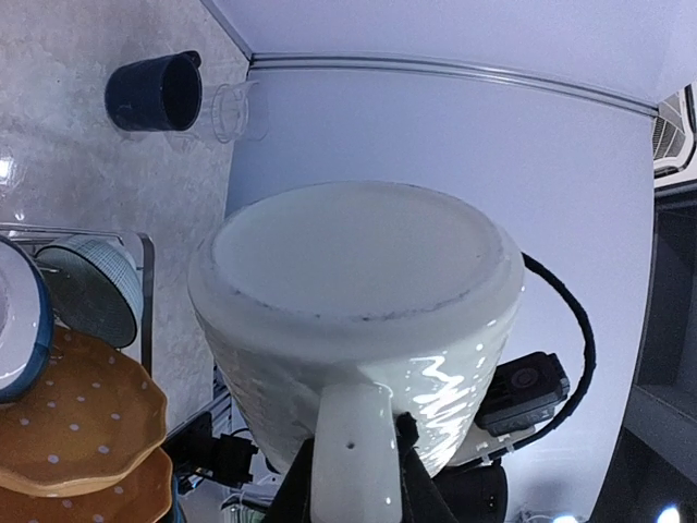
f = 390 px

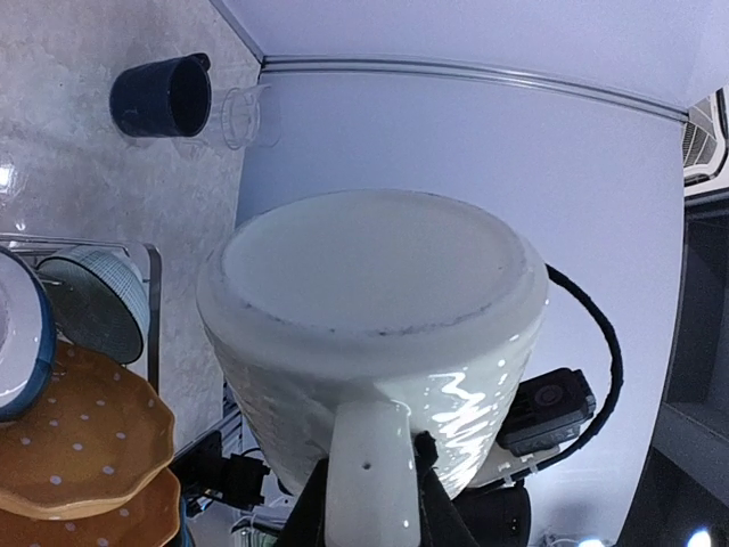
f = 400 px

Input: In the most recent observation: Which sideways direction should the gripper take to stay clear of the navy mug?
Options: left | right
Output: right
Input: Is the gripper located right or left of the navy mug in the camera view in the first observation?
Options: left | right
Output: right
